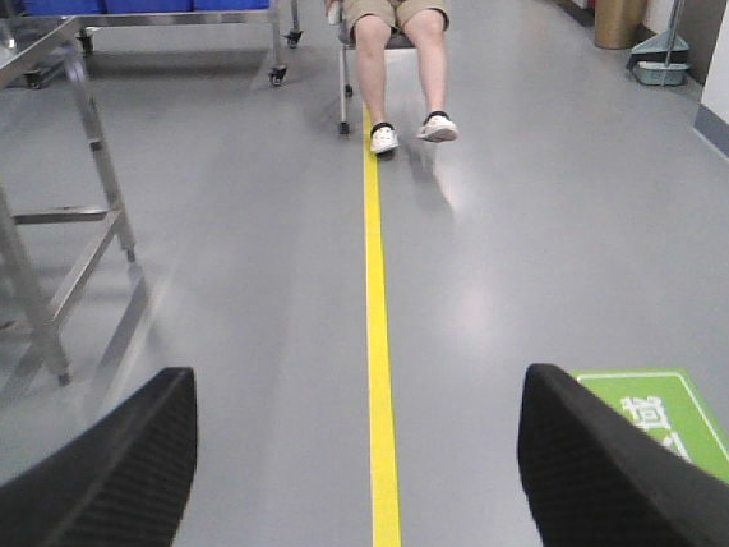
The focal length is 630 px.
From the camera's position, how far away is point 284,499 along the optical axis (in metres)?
1.365

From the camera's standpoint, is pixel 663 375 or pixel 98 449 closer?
pixel 98 449

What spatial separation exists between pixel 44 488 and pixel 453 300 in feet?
6.092

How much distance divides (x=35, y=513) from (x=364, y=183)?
250.6 centimetres

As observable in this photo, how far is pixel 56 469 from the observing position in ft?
0.273

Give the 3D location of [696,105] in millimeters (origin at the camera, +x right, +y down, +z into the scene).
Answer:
(1640, -833, 3138)

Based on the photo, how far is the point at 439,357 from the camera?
171.0cm

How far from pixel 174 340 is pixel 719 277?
1653 millimetres

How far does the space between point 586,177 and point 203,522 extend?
76.62 inches

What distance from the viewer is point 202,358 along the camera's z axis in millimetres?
1728

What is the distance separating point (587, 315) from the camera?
1.840 meters

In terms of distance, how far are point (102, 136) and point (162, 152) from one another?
3.208 feet

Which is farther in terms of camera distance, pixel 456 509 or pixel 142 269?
pixel 142 269

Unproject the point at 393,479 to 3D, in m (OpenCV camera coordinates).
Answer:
(0.064, 0.450, 1.398)

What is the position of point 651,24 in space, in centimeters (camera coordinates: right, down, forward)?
(173.3, -150.3, 381.4)

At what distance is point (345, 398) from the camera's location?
159.7 cm

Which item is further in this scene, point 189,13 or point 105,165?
point 189,13

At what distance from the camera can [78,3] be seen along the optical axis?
345.6cm

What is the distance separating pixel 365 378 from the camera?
5.411ft

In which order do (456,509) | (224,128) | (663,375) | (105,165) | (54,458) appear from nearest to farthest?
1. (54,458)
2. (456,509)
3. (663,375)
4. (105,165)
5. (224,128)

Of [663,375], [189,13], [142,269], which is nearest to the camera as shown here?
[663,375]

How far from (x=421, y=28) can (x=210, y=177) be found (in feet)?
3.509

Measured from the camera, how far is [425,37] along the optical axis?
2.568 metres
